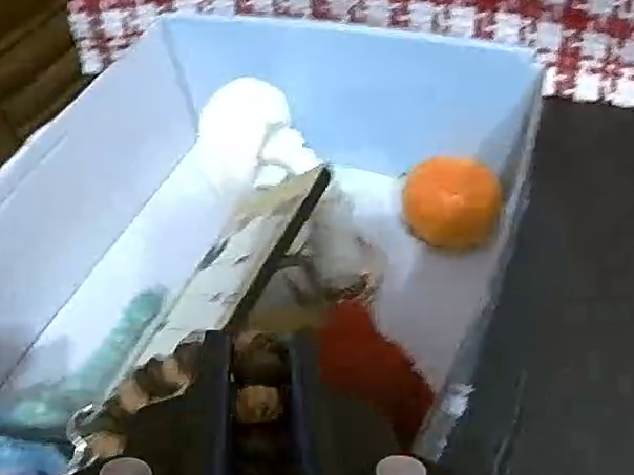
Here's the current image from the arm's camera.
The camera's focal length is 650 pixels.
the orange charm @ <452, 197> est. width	3 cm.
